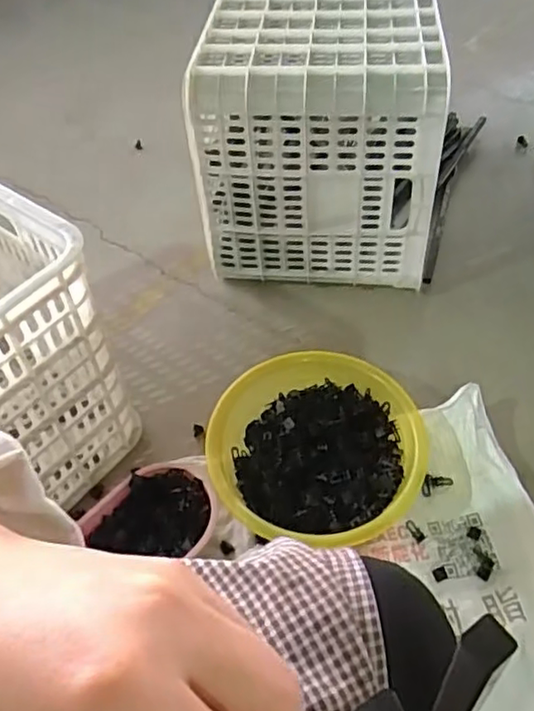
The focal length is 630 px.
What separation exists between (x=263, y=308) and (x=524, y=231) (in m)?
0.589

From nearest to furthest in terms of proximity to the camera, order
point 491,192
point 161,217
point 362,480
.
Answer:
point 362,480, point 491,192, point 161,217

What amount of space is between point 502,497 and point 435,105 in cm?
57.6

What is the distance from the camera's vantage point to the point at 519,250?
1257 millimetres

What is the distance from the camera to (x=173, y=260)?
4.182ft

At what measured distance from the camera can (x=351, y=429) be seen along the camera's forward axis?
3.000 ft

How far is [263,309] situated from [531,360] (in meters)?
0.486

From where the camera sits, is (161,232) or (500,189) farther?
(161,232)

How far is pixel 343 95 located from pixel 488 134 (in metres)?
0.802

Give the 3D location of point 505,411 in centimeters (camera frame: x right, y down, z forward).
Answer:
(39.6, 9.2, 103.8)

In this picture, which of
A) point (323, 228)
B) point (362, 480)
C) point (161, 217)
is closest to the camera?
point (362, 480)

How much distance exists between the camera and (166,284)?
1.242m

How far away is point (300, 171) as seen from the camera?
0.999m

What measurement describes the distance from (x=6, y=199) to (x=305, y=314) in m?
0.556

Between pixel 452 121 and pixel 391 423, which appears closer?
pixel 391 423

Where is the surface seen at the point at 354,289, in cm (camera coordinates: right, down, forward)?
(16.6, -12.5, 117.9)

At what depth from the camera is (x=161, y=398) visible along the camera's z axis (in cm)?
105.6

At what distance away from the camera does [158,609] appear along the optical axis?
0.178 metres

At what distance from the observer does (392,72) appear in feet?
3.021

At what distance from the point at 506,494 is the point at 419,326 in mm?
352

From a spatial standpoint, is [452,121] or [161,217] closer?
[452,121]

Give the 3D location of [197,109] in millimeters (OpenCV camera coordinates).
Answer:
(-104, -370, 926)

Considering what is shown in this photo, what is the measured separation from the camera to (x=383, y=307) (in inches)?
45.55
